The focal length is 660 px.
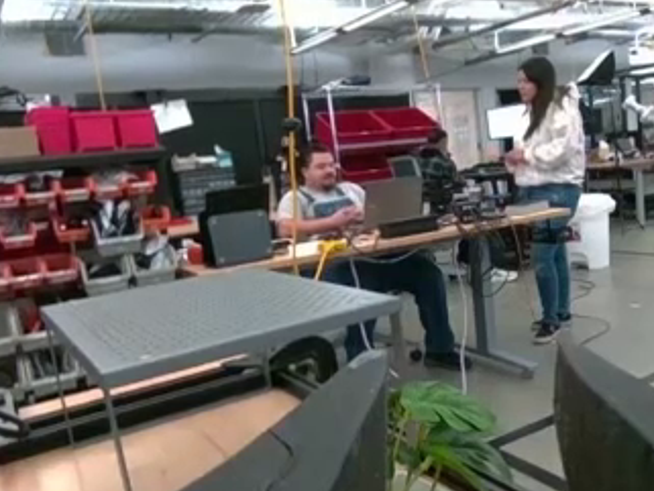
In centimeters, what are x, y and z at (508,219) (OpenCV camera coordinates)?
(78.4, -11.3, 279.7)

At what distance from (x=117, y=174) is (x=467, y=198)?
4.962ft

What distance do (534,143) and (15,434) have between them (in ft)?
9.384

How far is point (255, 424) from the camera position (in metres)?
0.700

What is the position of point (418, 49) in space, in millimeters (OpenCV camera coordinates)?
(688, -1448, 4900)

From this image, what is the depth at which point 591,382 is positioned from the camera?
0.282 feet

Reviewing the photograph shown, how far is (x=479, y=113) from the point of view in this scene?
189.57 inches

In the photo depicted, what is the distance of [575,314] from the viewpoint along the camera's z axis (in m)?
3.778

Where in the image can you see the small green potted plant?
[430, 483]

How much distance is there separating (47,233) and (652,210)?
5.209 m

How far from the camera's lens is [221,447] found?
0.655 m

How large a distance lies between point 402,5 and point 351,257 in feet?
8.820

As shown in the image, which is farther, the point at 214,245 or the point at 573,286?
the point at 573,286

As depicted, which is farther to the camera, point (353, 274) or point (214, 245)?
point (353, 274)

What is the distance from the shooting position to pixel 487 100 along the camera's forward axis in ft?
15.889

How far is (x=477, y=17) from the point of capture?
4.846 meters

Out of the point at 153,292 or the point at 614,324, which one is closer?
the point at 153,292

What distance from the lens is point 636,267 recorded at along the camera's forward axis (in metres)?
4.672
